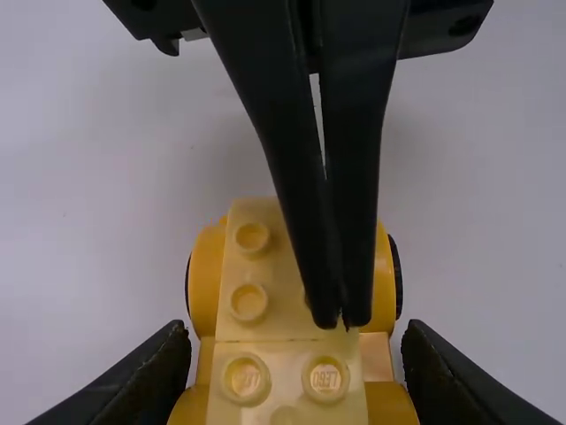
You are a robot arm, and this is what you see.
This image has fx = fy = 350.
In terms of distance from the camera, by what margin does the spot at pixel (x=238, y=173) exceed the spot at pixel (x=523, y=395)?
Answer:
around 56mm
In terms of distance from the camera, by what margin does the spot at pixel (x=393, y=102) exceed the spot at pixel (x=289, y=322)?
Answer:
around 91mm
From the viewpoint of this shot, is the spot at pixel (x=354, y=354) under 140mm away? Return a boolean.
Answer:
true
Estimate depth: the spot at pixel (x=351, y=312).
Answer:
around 72mm
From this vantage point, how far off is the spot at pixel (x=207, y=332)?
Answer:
around 89mm
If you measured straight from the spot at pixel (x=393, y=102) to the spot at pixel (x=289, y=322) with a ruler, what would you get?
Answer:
around 130mm
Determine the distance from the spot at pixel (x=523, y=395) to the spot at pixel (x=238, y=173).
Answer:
around 126mm
